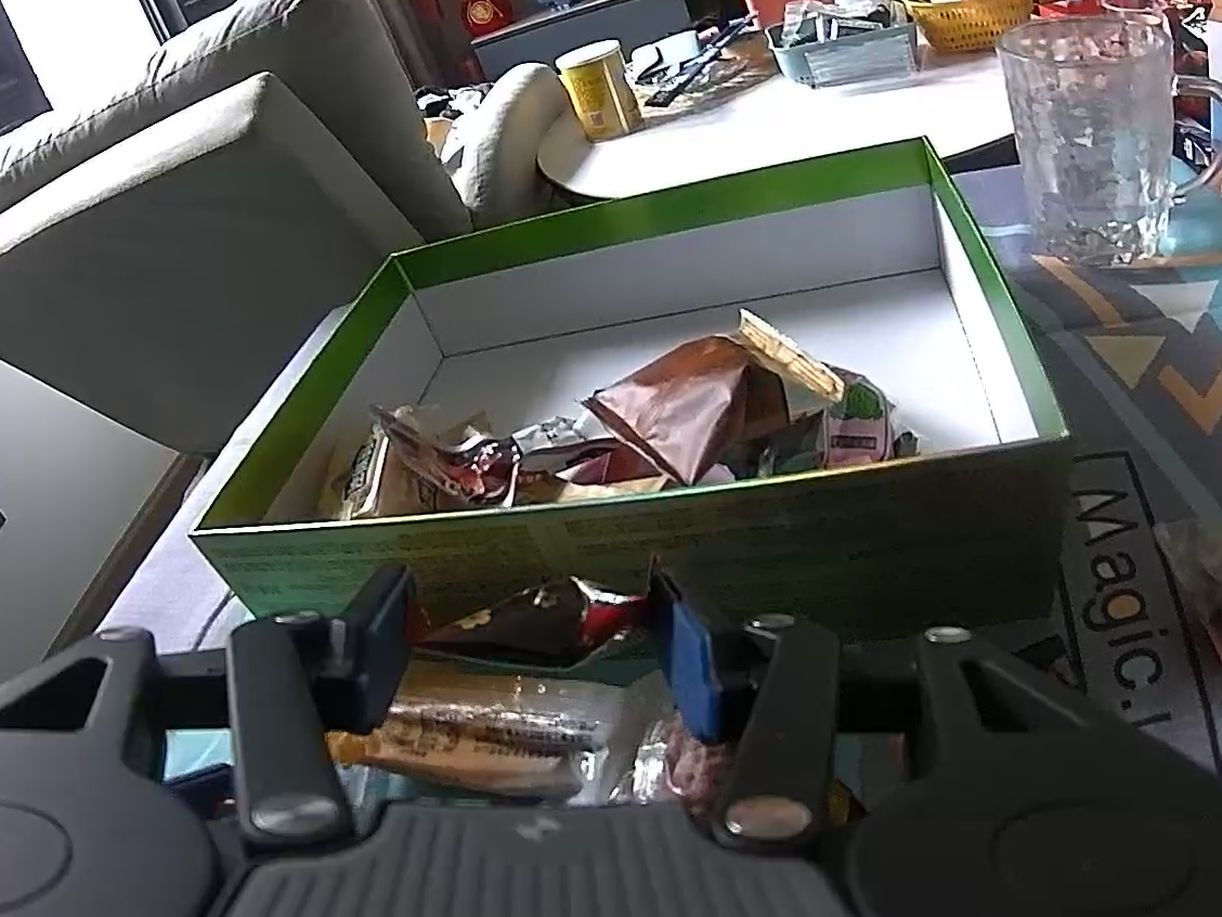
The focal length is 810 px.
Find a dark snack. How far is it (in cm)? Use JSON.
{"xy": [702, 399], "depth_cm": 23.7}
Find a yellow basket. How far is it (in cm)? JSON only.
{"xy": [956, 27], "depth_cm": 84.0}
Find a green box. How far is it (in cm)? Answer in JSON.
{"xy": [865, 257], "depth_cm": 35.2}
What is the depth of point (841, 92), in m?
0.861
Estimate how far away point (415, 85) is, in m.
2.405
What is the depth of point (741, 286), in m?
0.378
